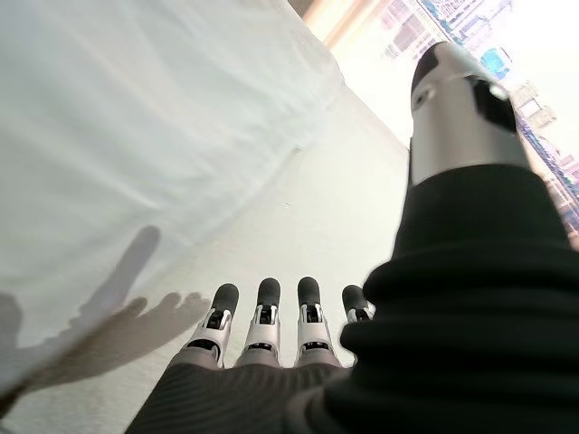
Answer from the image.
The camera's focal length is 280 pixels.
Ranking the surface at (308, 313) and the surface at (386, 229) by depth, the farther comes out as the surface at (386, 229).
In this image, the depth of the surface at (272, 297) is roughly 5.4 inches.
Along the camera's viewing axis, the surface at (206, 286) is 8.9 inches out.
